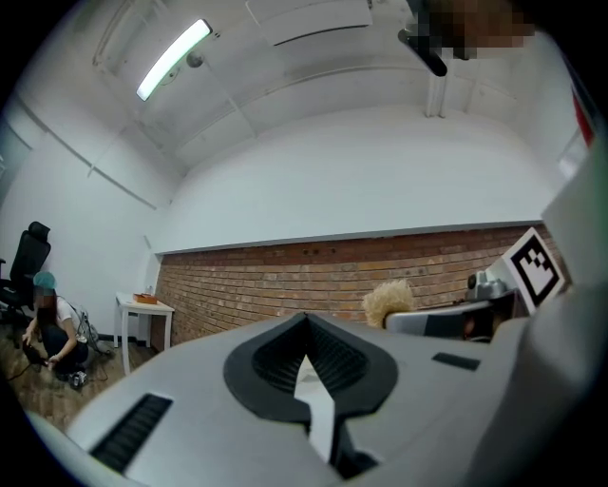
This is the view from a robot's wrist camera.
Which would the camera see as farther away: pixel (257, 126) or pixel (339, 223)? It's pixel (257, 126).
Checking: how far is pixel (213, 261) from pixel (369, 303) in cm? Close to 151 cm.
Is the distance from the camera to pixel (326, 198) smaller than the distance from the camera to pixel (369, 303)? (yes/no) No
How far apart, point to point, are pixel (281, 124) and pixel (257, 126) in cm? It's about 34 cm.
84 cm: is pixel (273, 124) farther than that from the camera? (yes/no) Yes
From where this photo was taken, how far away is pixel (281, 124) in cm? Around 163 cm.
